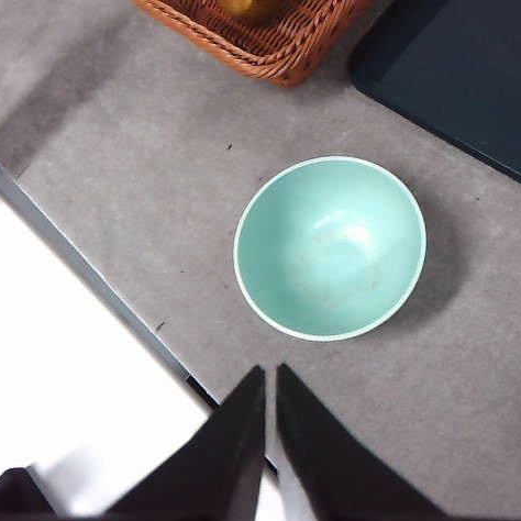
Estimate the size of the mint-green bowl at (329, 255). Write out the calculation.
Physical size ≈ 12.3 cm
Edges: (261, 317), (398, 179)
Size in pixels = √((398 − 261)² + (317 − 179)²) = 194 px
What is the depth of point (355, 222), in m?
0.353
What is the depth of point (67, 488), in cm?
36.8
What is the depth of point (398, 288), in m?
0.311
